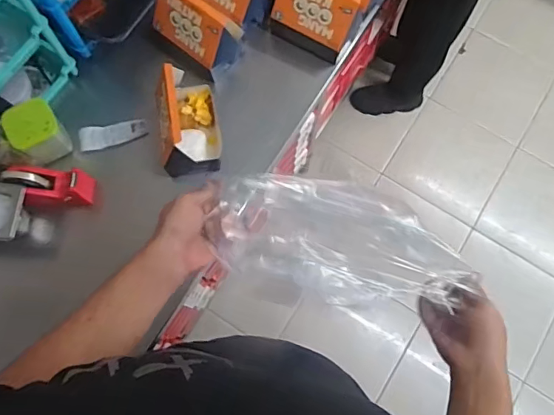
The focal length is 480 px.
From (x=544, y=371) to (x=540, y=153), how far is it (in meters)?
0.809

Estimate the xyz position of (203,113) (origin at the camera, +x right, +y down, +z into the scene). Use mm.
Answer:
(-159, -205, 1031)

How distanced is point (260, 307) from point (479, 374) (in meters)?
1.230

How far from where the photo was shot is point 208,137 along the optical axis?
1022mm

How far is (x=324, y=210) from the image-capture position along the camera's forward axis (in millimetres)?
627

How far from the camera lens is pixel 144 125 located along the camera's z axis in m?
1.049

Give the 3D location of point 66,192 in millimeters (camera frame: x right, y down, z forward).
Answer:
(-416, -30, 939)

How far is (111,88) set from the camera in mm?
1164

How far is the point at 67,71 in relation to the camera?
103.6 cm

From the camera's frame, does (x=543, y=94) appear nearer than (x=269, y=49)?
No

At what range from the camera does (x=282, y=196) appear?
624 millimetres

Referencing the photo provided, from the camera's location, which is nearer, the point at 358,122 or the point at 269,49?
the point at 269,49

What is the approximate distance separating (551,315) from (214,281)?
124.8 centimetres

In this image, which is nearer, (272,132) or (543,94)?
(272,132)

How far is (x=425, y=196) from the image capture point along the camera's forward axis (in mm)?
1816

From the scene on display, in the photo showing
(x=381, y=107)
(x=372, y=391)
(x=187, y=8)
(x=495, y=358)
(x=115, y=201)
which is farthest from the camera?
(x=381, y=107)

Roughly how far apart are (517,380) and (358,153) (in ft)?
3.256

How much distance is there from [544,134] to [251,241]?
66.45 inches

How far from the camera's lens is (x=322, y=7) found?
1000 millimetres

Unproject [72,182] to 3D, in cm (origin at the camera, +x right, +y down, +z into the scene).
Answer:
(-40.4, -4.9, 93.9)

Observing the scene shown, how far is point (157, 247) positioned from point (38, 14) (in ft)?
1.991

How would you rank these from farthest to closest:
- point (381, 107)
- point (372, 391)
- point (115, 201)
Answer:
point (381, 107), point (372, 391), point (115, 201)

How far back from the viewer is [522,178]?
185.2 cm
